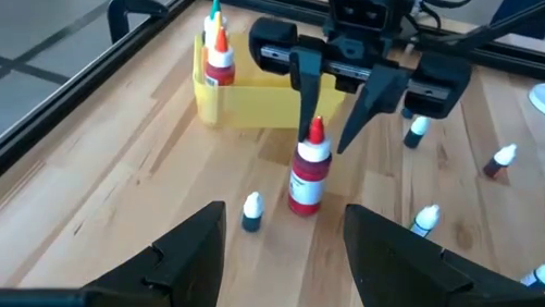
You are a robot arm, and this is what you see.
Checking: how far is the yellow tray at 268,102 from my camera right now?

42.6 cm

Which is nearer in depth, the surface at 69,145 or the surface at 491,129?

The surface at 69,145

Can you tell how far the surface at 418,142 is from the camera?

46.6 cm

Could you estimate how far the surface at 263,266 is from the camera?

32.3 cm

